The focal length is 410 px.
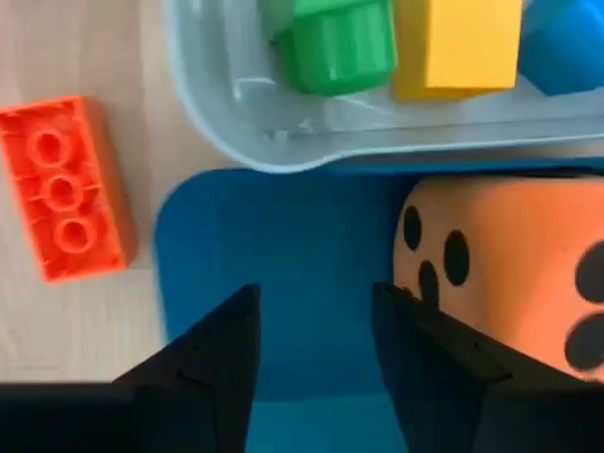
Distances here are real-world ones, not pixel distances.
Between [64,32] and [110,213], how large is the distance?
7.1 centimetres

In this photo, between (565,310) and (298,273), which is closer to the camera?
(565,310)

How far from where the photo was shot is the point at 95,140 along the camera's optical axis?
13.9cm

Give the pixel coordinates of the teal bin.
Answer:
[267, 286]

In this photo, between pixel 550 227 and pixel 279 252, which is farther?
pixel 279 252

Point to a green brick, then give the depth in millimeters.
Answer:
(342, 45), 102 millimeters

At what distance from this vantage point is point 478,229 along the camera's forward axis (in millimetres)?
112

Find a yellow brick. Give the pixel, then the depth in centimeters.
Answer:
(456, 45), 13.3 centimeters

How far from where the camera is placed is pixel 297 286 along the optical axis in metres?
0.180

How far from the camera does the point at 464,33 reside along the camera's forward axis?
5.23 inches

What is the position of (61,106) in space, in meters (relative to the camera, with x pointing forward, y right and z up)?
(0.133, -0.083, 0.041)

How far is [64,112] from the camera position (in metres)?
0.136

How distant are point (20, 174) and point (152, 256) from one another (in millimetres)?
58

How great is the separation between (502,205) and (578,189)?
18 millimetres

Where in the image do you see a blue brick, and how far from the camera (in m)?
(599,45), 0.138 m

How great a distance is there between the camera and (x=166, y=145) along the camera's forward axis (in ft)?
0.526

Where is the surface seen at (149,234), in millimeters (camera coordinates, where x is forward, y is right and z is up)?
(167, -65, -3)

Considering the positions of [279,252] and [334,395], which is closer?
[279,252]

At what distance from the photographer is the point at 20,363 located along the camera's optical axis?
0.563 ft

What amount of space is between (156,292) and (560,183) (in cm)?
15.0

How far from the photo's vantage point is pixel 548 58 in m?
0.151
